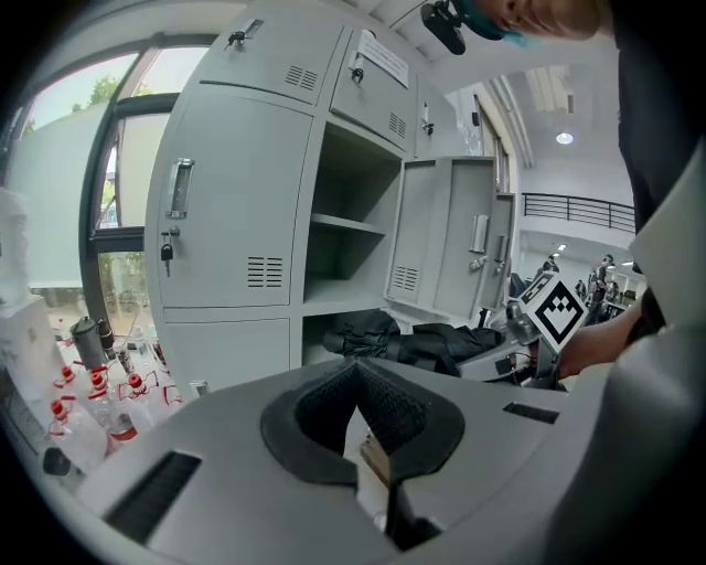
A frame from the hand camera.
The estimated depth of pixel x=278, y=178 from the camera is 10.9 in.
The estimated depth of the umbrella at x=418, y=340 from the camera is 8.6 in.
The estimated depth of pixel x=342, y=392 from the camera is 3.2 in.
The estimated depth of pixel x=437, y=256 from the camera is 15.9 in.
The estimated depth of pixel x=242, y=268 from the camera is 11.2 in.
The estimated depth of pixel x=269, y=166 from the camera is 10.3 in.
